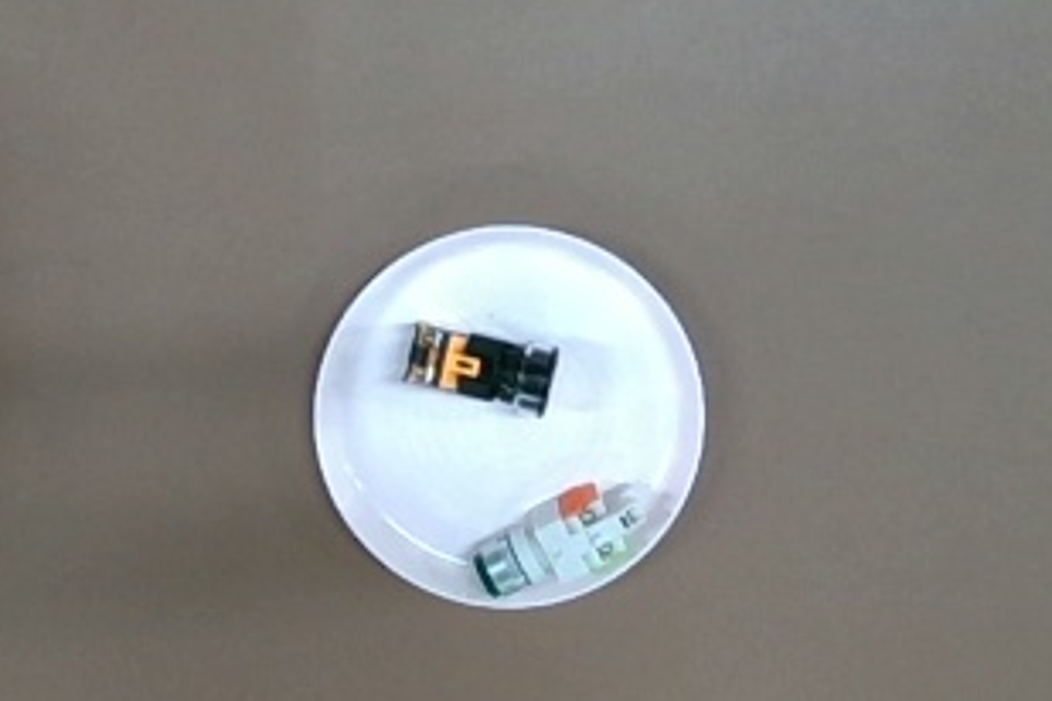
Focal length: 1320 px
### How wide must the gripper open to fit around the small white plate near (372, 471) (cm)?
roughly 18.5 centimeters

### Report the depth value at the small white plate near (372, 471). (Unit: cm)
About 64.2 centimeters from the camera.

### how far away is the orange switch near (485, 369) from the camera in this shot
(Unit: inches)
23.9 inches, roughly.

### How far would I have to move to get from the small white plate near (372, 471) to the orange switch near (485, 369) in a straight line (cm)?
About 8.2 centimeters.

